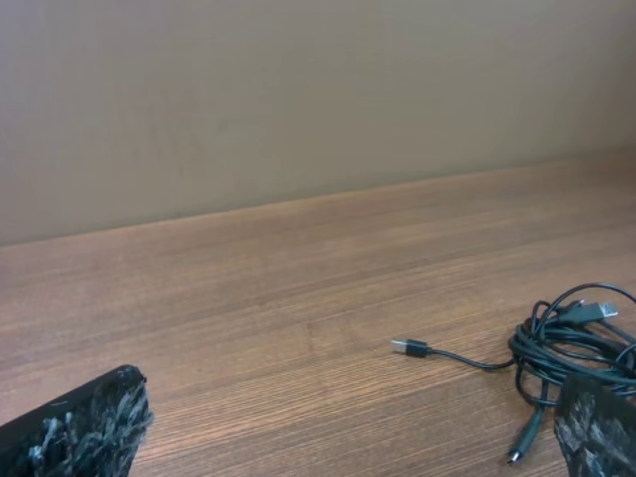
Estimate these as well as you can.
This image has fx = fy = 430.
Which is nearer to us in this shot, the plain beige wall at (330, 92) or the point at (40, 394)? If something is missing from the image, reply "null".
point at (40, 394)

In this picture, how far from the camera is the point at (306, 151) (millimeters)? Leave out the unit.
622

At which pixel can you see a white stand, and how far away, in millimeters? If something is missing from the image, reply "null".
null

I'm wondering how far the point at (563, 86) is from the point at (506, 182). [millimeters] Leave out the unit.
200

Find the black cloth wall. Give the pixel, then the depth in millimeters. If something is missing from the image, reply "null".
null

